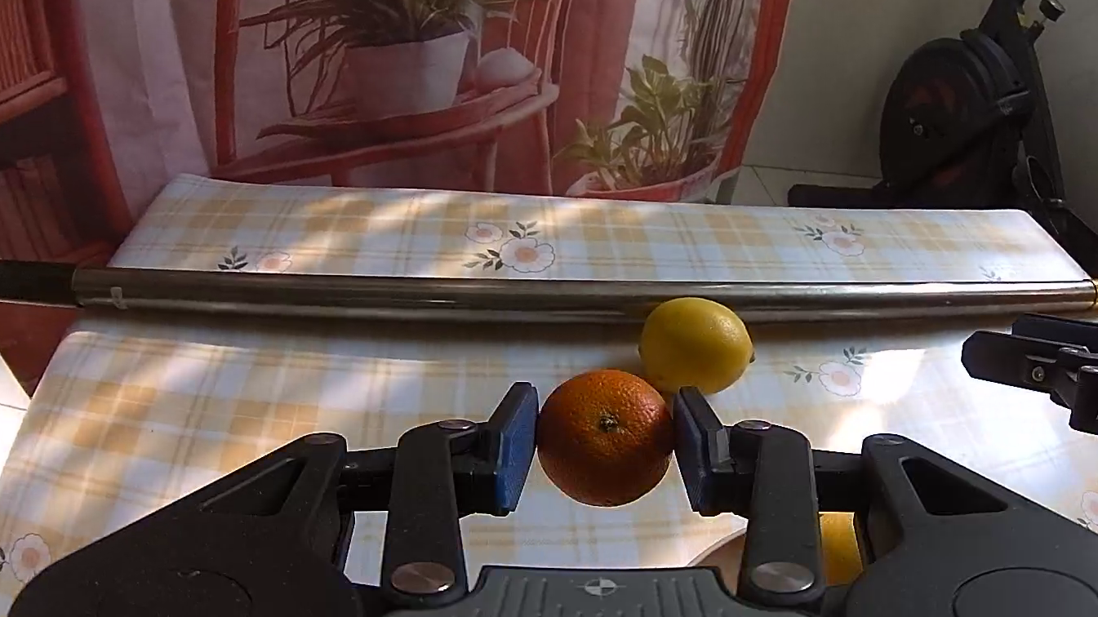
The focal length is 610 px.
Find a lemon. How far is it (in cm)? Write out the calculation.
Location: (697, 344)
Edge pixels: (638, 346), (753, 346)
Span in pixels = 753 - 638 = 115 px
Actual span ≈ 6.4 cm
Distance from the camera = focal length · actual span / span in pixels = 610 · 6.4 / 115 = 33.9 cm
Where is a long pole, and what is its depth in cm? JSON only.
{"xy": [581, 295], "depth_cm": 36.3}
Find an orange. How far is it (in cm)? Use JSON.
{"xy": [607, 438], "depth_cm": 13.0}
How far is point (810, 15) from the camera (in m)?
1.34
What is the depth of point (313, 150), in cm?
57.4
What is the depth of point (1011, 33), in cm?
98.7
